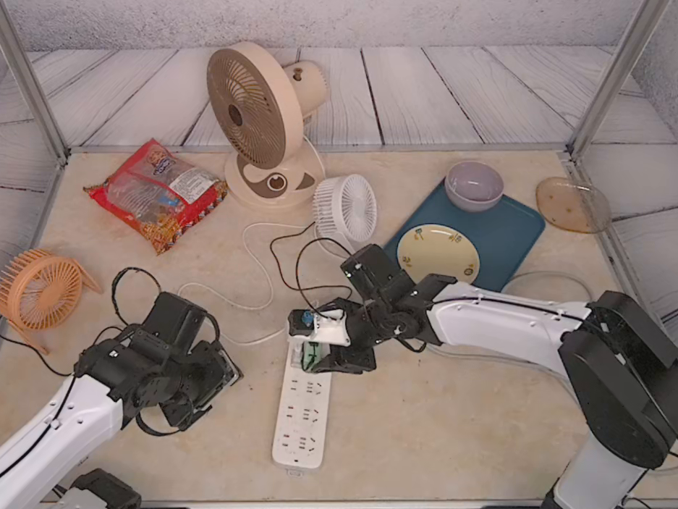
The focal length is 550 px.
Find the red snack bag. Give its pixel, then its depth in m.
(160, 192), 1.077 m
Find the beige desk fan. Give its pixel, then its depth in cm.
(260, 107), 93.3 cm
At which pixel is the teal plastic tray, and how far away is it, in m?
(506, 233), 1.076 m
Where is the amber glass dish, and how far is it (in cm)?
(566, 203), 113.8 cm
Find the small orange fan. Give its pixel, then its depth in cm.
(36, 288), 89.0 cm
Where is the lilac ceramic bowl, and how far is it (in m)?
(470, 186), 1.118 m
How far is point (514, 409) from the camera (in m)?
0.87
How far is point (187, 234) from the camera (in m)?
1.08
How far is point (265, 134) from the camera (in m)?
0.96
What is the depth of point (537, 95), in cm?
116.9
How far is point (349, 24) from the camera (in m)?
1.05
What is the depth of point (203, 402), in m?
0.72
